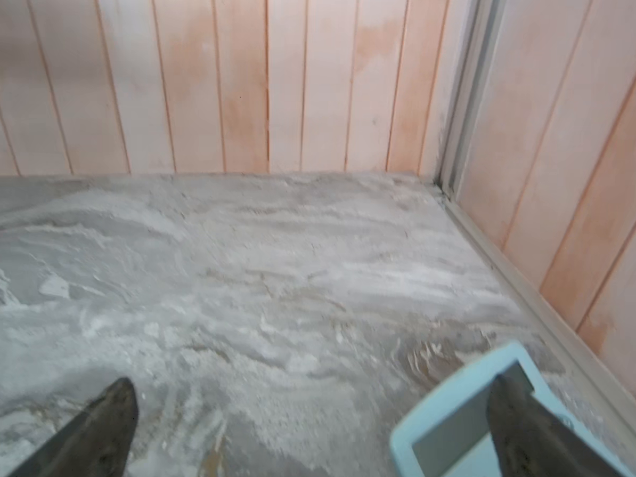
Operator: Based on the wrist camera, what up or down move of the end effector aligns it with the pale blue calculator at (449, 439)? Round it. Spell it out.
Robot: down by eleven centimetres
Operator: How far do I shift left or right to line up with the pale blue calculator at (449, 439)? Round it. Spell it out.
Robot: right by seven centimetres
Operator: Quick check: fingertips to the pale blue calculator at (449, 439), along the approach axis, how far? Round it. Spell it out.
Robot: six centimetres
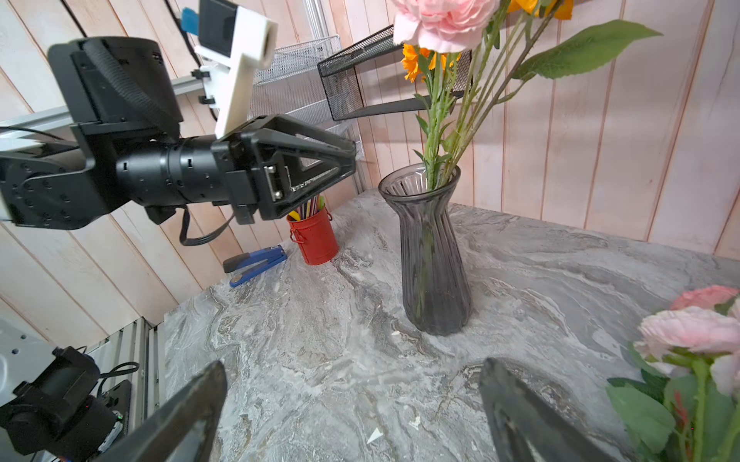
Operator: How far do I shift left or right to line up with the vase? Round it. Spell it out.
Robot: right by nine centimetres
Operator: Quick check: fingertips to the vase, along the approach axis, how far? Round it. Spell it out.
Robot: twenty centimetres
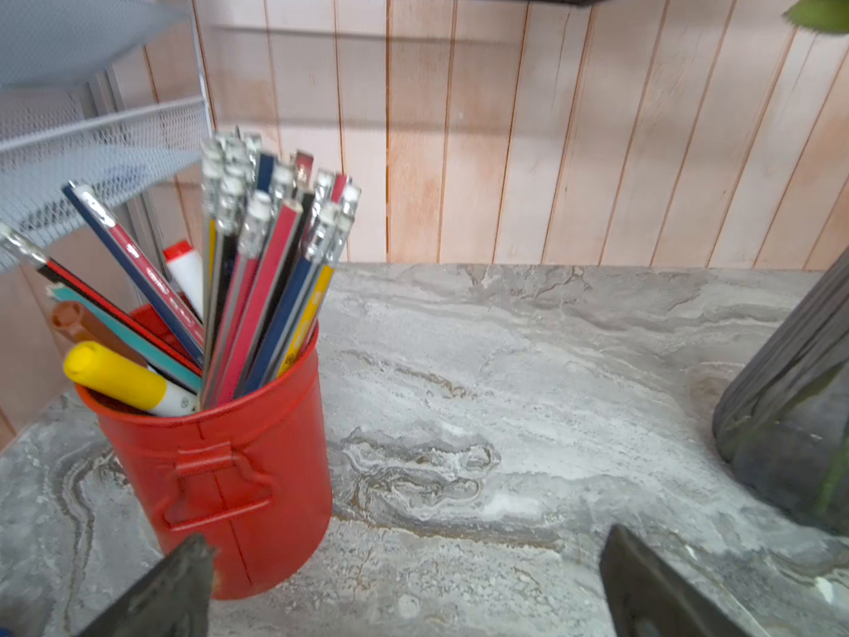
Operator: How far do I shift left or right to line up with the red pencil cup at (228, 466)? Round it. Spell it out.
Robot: left by seven centimetres
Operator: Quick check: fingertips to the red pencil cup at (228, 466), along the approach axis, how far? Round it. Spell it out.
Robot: five centimetres
